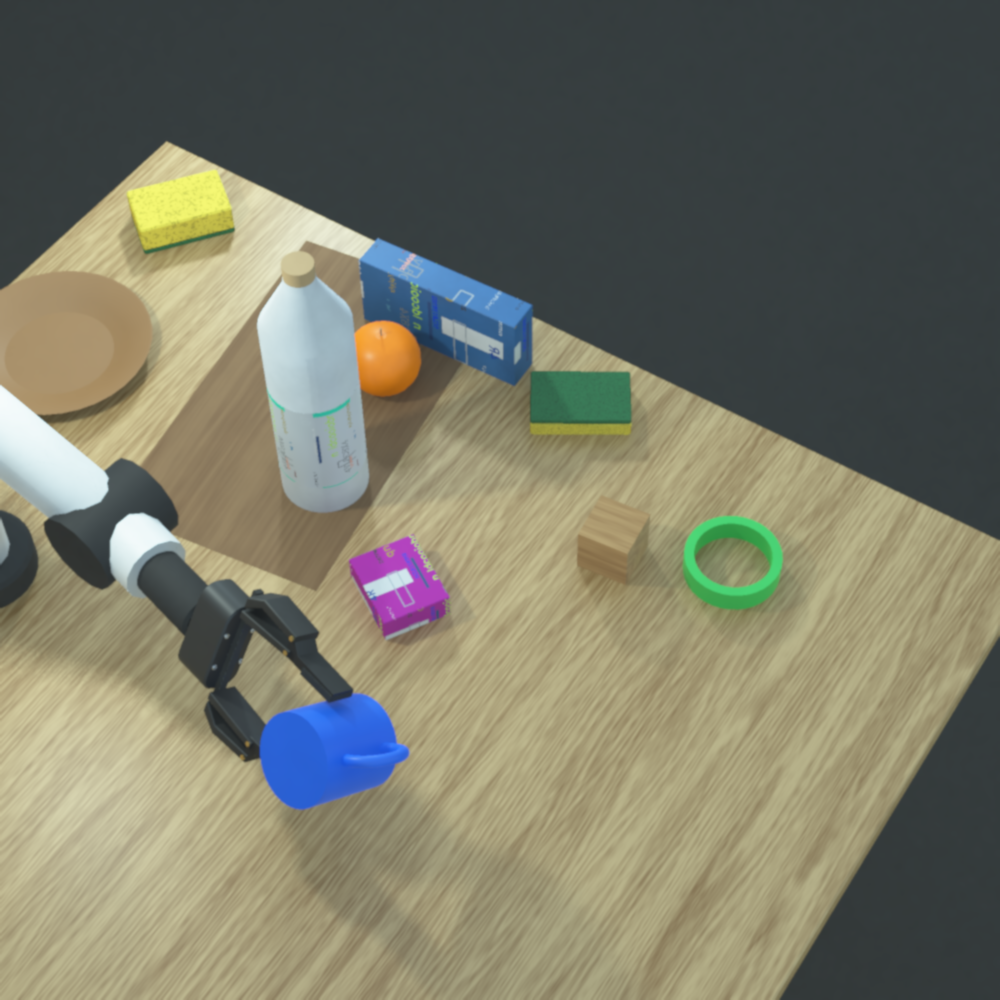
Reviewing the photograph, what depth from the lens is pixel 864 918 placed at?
2.481 meters

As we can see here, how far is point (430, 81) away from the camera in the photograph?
3.434 metres

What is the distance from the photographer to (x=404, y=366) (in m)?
2.030

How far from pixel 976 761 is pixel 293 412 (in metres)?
1.192

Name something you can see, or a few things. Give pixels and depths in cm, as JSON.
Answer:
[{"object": "cube", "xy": [613, 539], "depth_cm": 189.7}, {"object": "box", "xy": [399, 586], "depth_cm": 189.4}]

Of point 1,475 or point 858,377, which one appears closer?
point 1,475

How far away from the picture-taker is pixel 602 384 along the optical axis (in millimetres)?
2051

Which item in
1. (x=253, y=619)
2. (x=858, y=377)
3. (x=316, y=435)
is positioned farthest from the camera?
(x=858, y=377)

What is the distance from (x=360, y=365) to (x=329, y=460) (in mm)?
148

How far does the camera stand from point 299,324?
5.858ft

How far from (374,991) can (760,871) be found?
352mm

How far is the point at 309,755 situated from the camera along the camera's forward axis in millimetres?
1582

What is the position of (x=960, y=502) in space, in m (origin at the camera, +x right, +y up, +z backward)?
(0.667, -0.004, -2.872)

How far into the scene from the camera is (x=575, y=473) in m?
2.012

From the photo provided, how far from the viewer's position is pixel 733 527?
1.947m

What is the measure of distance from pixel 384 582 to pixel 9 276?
4.916 ft

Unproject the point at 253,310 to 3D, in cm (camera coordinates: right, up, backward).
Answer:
(-26.7, 20.5, -215.2)

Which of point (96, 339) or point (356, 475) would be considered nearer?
point (356, 475)
